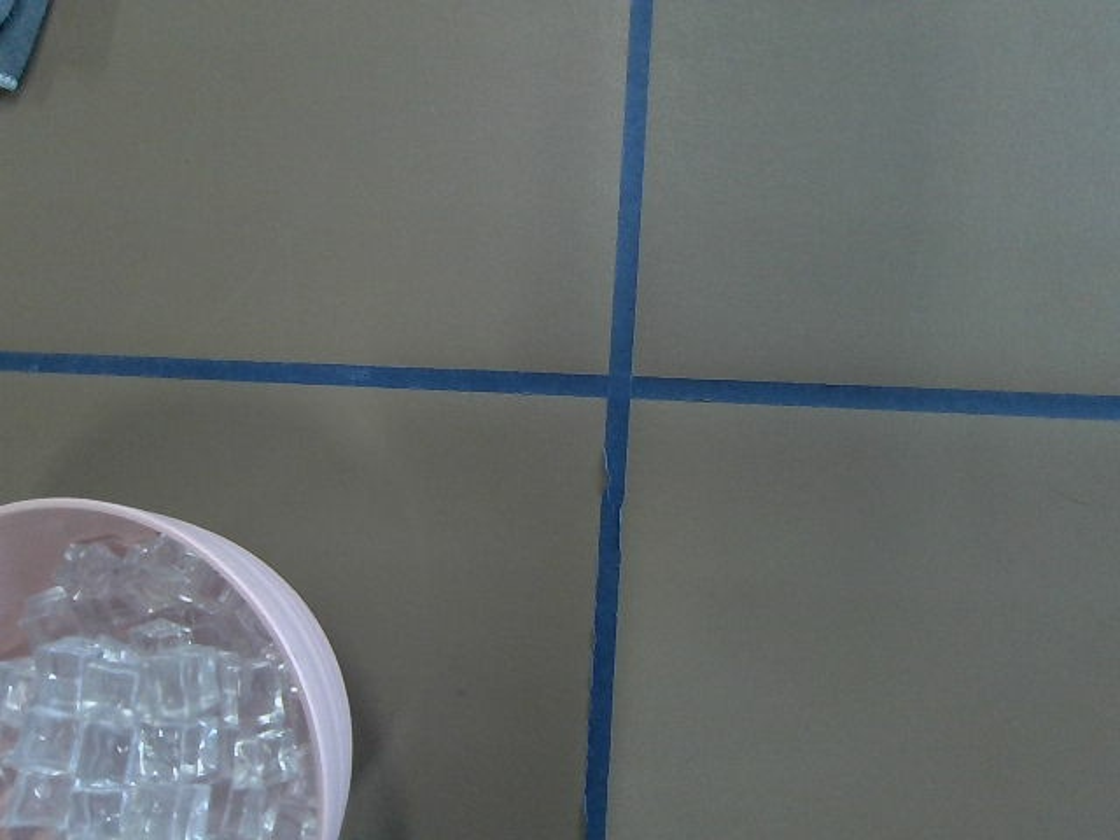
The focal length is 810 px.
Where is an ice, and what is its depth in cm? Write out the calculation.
Pixel: (107, 739)
Endpoints: (102, 786), (109, 720)
Span in pixels = sqrt((109 - 102)^2 + (786 - 720)^2) = 66 px
Physical span ≈ 2.6 cm
Distance from the camera = focal length * physical span / span in pixels = 810 * 2.6 / 66 = 31.9 cm
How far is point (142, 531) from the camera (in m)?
0.326
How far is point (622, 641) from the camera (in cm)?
35.2
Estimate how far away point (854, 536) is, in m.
0.340
